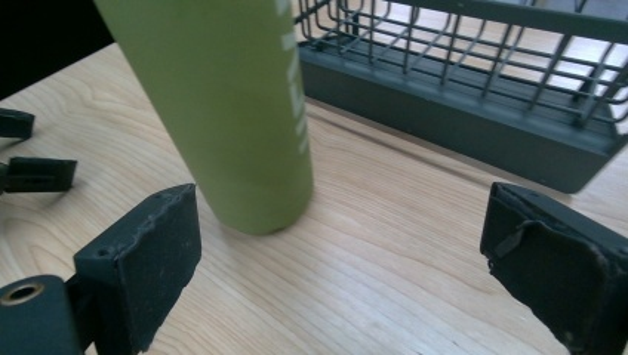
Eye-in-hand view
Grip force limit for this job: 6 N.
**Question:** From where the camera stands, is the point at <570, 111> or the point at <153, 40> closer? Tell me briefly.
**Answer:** Going with the point at <153, 40>.

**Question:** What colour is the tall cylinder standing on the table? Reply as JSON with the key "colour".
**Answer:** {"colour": "green"}

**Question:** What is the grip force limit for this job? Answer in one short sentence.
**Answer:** The grip force limit is 6 N.

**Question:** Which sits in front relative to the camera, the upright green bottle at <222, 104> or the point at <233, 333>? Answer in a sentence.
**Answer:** That's the upright green bottle at <222, 104>.

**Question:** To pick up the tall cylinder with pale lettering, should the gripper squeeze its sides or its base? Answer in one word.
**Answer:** Sides

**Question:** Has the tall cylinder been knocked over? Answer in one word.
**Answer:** No

